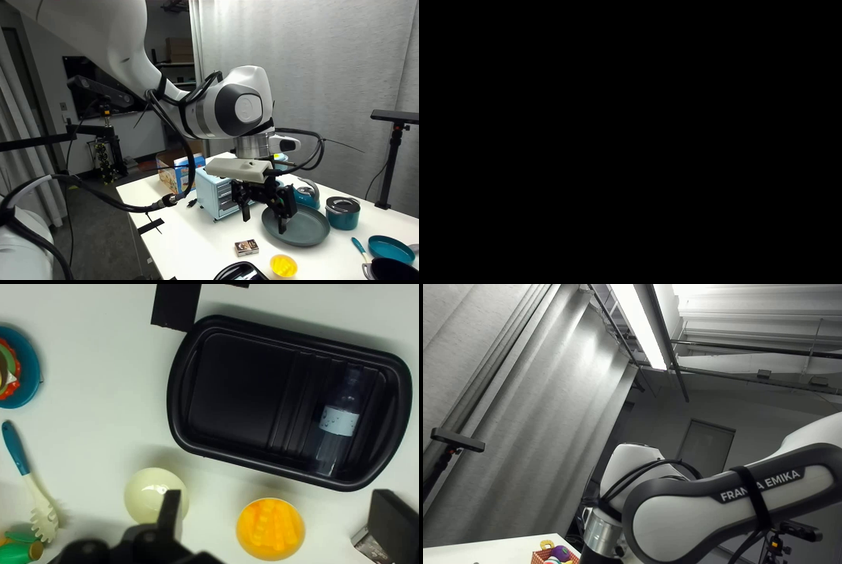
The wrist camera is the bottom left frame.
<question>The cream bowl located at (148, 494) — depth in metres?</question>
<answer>0.44 metres</answer>
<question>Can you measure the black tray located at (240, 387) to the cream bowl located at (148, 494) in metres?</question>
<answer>0.18 metres</answer>
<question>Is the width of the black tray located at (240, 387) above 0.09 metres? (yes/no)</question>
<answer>yes</answer>
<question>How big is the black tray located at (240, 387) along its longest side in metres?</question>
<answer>0.26 metres</answer>
